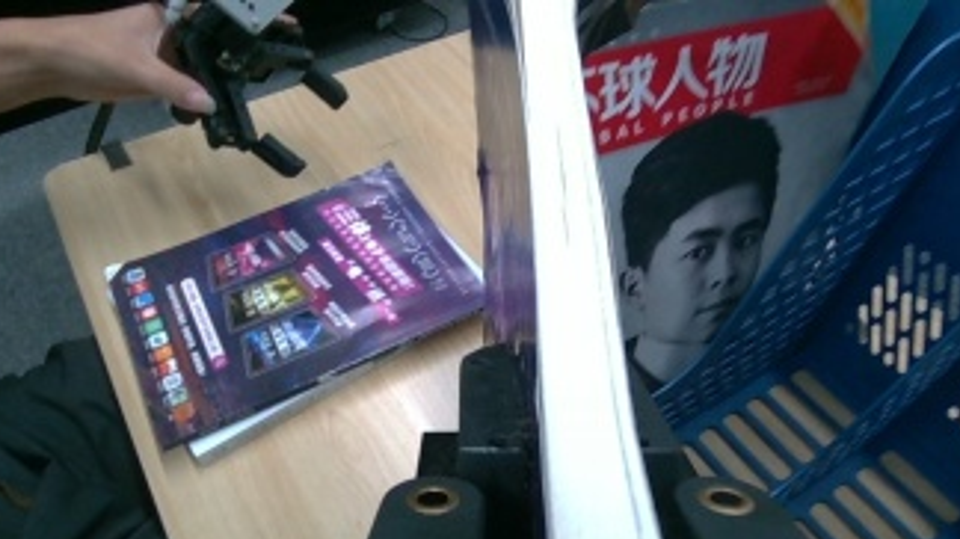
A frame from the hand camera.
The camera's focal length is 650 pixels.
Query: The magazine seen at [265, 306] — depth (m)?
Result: About 0.501 meters from the camera.
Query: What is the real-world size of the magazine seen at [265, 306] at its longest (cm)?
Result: It's 26.0 centimeters long.
